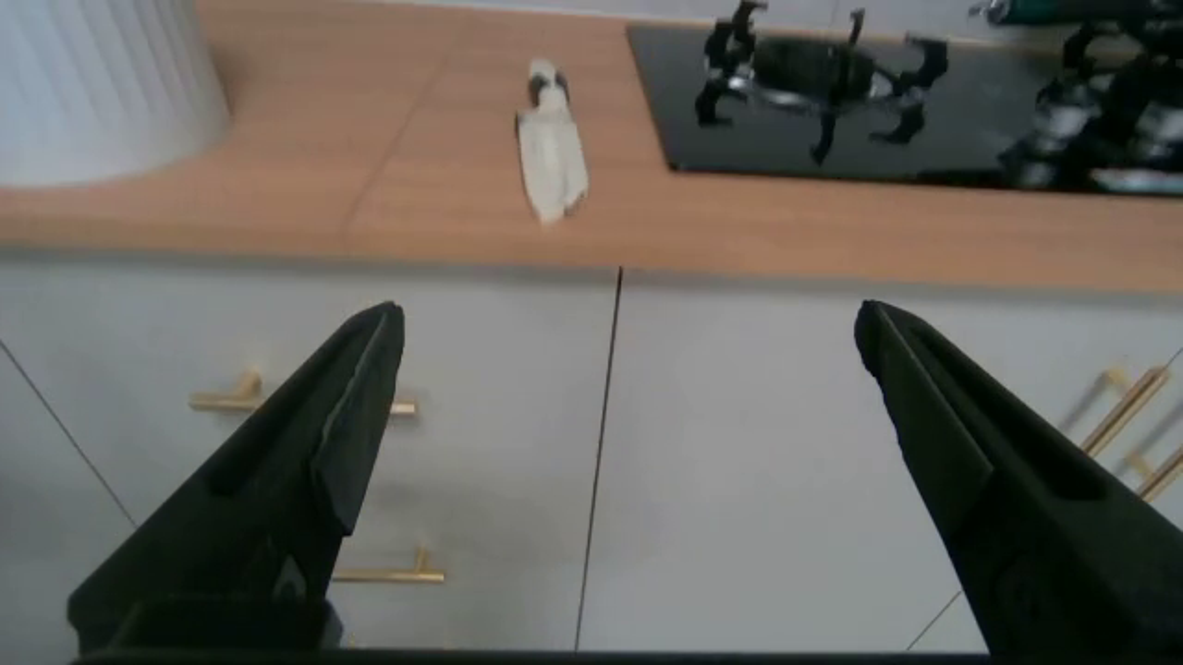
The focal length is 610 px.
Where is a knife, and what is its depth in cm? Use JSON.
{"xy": [551, 152], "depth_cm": 38.0}
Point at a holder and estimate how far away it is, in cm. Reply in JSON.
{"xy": [102, 84], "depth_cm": 32.6}
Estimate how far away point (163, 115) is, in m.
0.357
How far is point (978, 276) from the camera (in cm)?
34.3
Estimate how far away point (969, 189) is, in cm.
41.3
